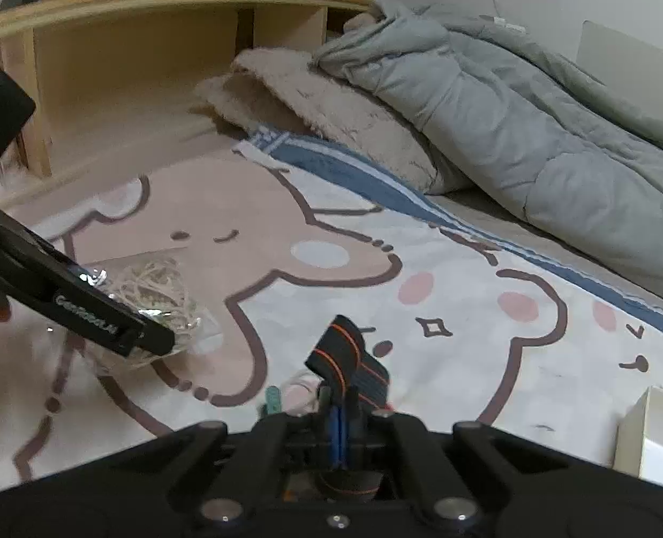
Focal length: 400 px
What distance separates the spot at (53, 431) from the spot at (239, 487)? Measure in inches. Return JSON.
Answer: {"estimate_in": 10.3}
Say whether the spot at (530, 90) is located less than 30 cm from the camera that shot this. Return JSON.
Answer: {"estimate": false}
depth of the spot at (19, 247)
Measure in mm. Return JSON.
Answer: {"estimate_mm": 126}
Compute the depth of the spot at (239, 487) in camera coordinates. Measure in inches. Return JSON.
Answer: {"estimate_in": 2.3}
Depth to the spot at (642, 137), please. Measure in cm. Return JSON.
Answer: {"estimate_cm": 62.6}
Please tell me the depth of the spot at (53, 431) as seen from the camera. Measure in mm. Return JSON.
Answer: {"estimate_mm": 221}
